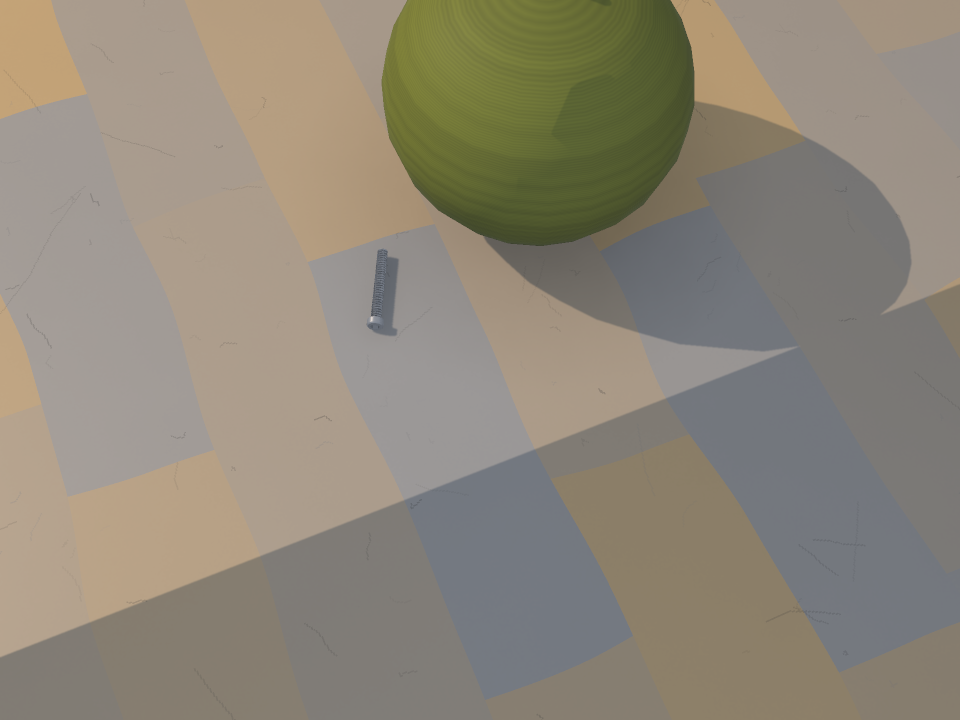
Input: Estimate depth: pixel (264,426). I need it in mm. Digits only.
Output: 310
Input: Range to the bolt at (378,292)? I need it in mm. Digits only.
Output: 326
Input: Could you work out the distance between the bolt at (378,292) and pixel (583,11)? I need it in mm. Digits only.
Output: 95
